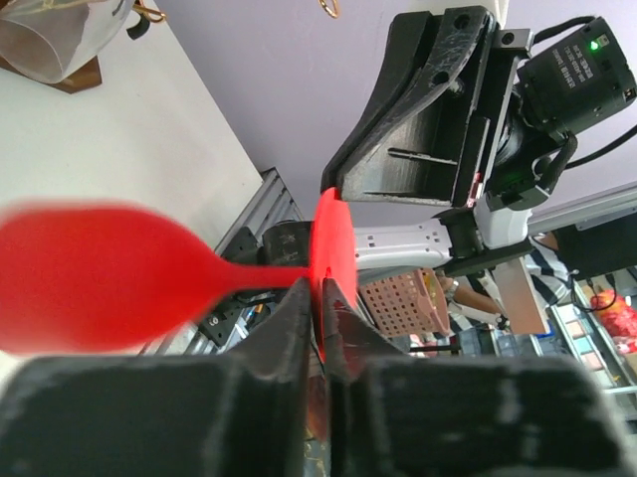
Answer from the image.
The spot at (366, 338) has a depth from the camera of 9 cm.
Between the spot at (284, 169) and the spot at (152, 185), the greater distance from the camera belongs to the spot at (284, 169).
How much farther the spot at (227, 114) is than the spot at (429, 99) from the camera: 55 cm.
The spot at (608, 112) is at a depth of 25 cm.
